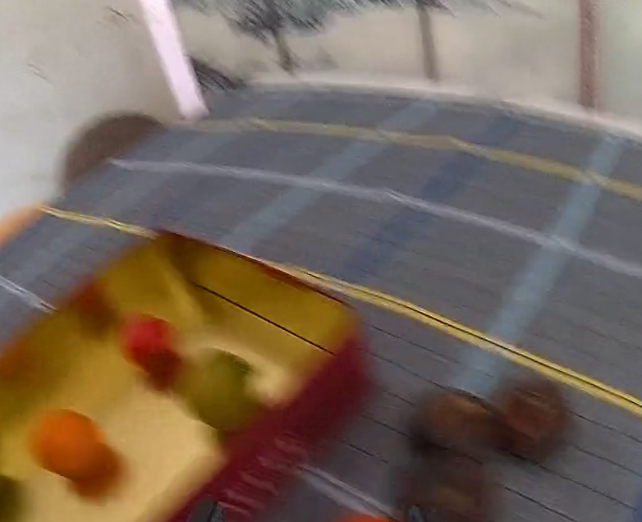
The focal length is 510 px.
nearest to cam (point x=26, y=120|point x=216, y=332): point x=216, y=332
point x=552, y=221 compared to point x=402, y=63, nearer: point x=552, y=221
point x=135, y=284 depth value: 31.5 centimeters
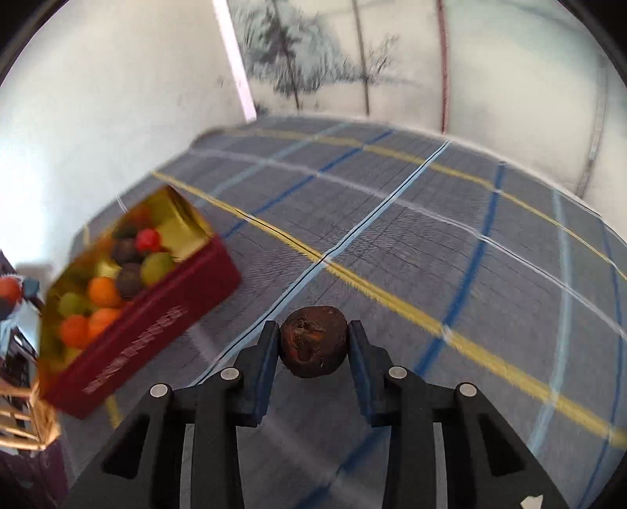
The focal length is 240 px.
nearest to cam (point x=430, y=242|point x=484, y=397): point x=484, y=397
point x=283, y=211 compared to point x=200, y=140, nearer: point x=283, y=211
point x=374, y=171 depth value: 27.3 centimeters
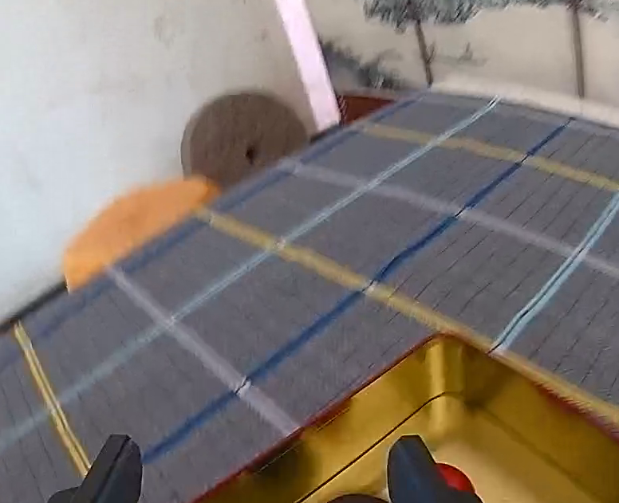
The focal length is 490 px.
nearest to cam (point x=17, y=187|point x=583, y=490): point x=583, y=490
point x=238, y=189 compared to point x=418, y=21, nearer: point x=238, y=189
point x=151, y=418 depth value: 28.0 centimeters
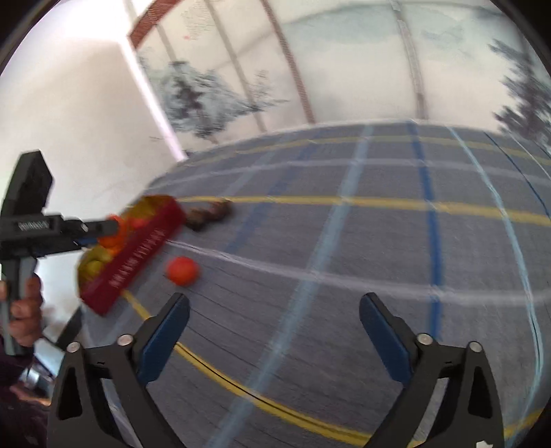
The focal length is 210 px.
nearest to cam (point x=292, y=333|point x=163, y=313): point x=163, y=313
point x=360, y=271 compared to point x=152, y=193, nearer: point x=360, y=271
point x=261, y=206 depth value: 28.6 centimeters
